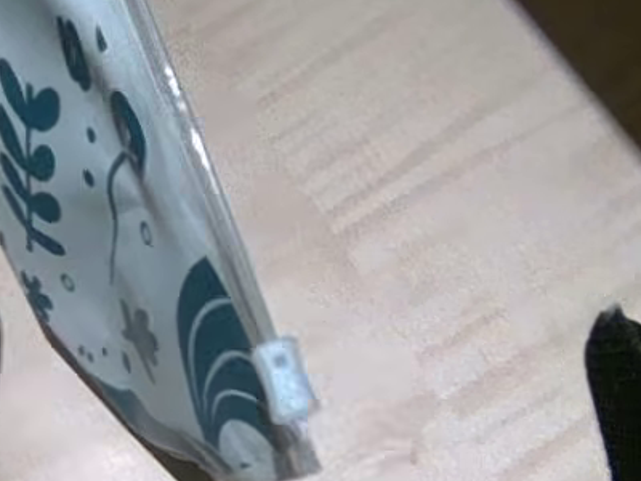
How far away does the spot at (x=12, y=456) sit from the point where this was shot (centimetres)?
24.2 cm
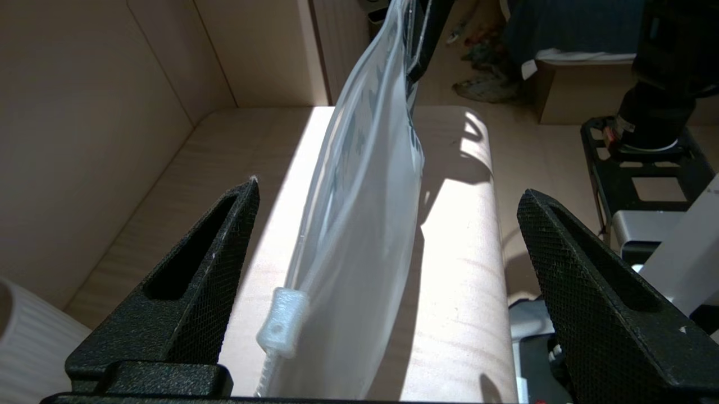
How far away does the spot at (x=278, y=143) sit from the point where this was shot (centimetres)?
42.9 cm
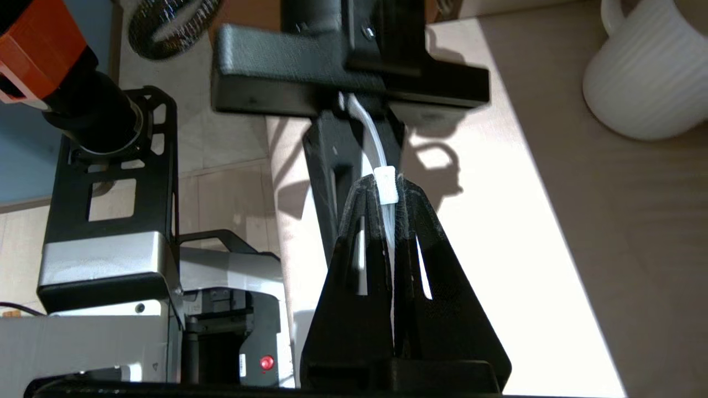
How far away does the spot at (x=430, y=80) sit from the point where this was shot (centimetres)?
17.2 cm
